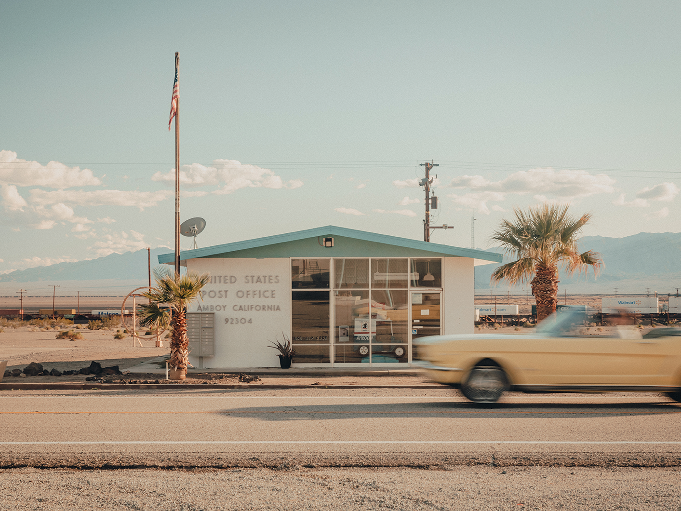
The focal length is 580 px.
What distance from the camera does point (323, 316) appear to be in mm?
16837

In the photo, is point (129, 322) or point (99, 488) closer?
point (99, 488)

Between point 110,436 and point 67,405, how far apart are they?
3308 mm

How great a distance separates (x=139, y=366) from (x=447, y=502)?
14339 millimetres

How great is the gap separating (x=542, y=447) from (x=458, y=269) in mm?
10360

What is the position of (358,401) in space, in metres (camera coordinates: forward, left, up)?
(10.56, -0.32, -2.65)

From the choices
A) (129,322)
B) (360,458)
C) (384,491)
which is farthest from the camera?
(129,322)

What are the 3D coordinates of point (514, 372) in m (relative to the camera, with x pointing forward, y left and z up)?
(9.46, -2.81, -1.88)

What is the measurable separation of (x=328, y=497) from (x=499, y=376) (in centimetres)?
518

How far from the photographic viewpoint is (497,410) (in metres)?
9.47

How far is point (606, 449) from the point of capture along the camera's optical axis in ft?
22.2

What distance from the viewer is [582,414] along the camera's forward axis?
9.04 meters

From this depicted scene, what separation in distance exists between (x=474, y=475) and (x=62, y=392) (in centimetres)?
977

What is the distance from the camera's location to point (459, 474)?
5.86 metres

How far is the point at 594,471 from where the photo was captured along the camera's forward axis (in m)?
6.02

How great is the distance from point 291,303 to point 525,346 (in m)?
8.54

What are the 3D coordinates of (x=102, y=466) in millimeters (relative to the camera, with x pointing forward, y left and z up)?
(6123, 2517, -2239)

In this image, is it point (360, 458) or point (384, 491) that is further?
point (360, 458)

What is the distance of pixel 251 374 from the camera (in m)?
15.2

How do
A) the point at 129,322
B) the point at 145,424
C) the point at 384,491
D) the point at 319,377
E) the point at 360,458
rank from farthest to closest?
the point at 129,322 > the point at 319,377 > the point at 145,424 > the point at 360,458 > the point at 384,491

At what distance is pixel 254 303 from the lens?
16701mm

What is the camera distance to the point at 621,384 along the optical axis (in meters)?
9.35

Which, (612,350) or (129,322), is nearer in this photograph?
(612,350)
